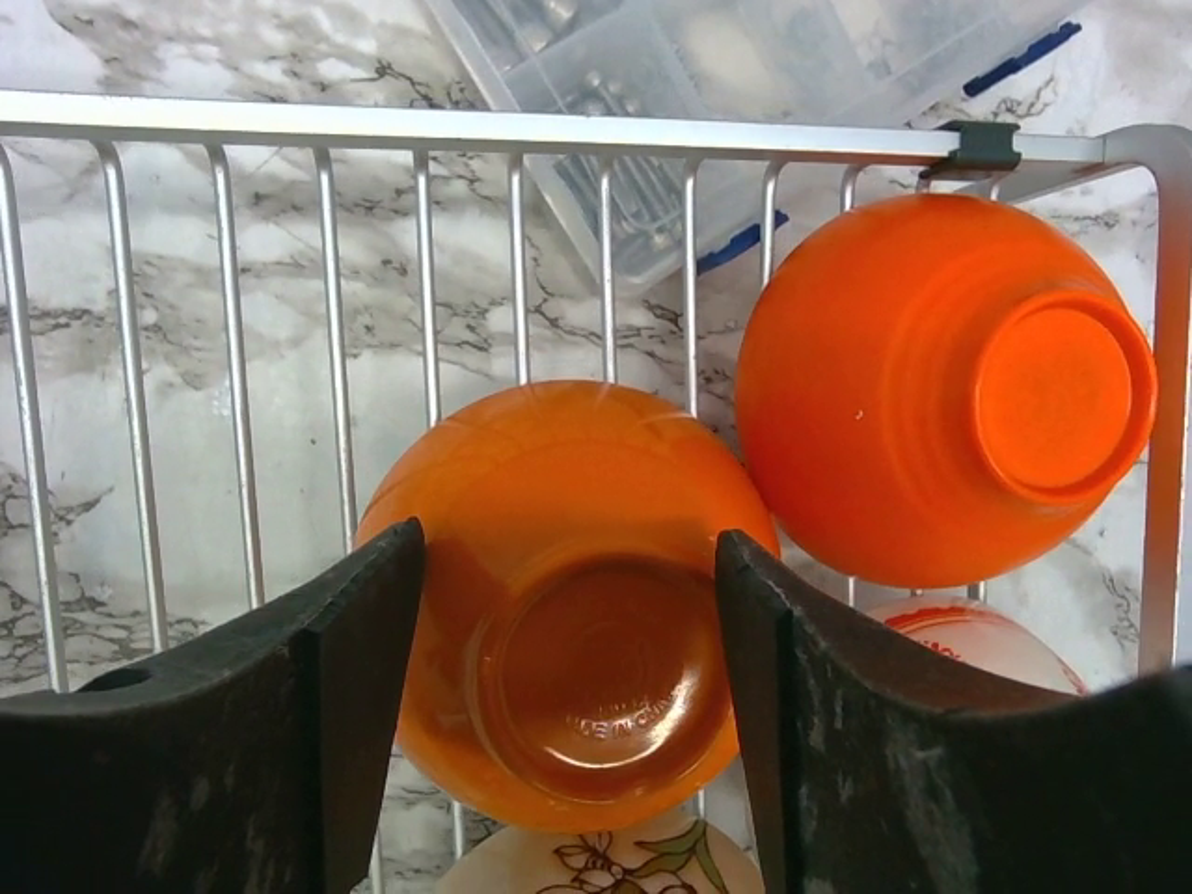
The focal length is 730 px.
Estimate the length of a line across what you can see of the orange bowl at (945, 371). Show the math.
Real size ~ 9.9 cm
Edges: (827, 226), (1044, 551)
Size in pixels = sqrt((1044 - 827)**2 + (551 - 226)**2) = 391 px
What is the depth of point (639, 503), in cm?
15.2
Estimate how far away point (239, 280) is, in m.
0.219
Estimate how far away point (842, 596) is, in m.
0.264
